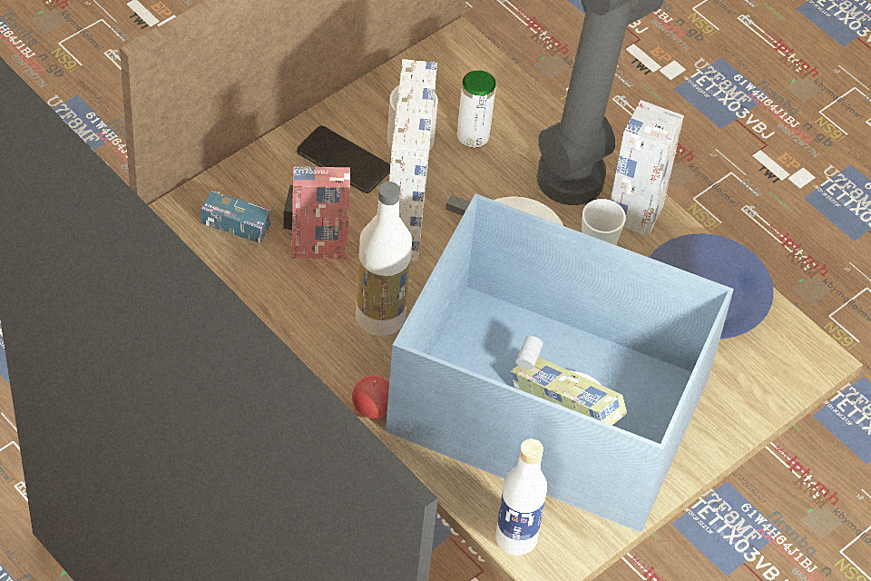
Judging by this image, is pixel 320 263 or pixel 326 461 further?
pixel 320 263

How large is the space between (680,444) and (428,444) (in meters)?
0.373

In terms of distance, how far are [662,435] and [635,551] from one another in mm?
758

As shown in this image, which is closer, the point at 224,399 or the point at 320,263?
the point at 224,399

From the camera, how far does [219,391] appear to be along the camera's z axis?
9.668 ft

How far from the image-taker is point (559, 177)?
3.620 m

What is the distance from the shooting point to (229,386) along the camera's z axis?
9.543 ft

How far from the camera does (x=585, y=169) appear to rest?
3.599 m

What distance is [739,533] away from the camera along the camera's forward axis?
4128 mm

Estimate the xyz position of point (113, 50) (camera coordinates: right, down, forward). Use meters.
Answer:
(-0.663, -0.495, 4.732)

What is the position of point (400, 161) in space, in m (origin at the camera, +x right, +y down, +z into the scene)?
(-0.051, -0.189, 3.359)

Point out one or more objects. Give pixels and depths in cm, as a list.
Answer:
- cup [603,220]: 354.5 cm
- box [570,390]: 329.8 cm

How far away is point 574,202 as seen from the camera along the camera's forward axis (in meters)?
3.623

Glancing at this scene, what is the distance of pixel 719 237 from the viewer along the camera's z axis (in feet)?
11.755

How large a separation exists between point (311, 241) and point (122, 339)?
461mm

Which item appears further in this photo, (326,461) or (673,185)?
(673,185)

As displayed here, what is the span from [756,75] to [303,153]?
1.466 metres

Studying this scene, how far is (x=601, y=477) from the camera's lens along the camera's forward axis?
126.54 inches
